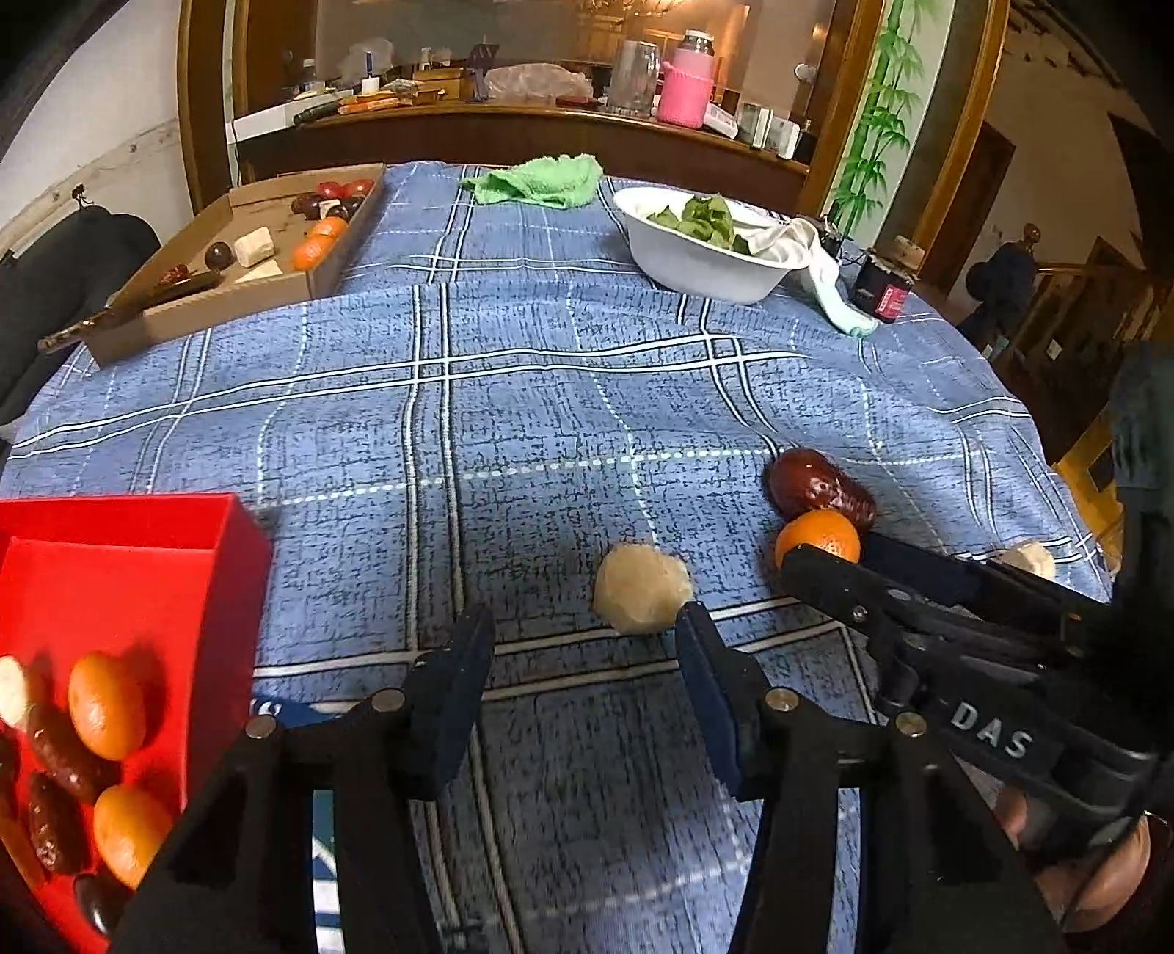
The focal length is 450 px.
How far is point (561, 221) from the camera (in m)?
0.357
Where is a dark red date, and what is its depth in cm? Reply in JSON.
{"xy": [819, 489], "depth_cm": 16.4}
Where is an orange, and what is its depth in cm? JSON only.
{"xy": [817, 540], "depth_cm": 14.6}
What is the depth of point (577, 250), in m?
0.318
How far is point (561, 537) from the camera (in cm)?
16.0
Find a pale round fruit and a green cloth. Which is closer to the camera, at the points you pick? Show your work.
Pale round fruit: pixel (643, 588), depth ≈ 13.4 cm
Green cloth: pixel (540, 180), depth ≈ 37.6 cm
Depths: 13.4 < 37.6
Closer: pale round fruit
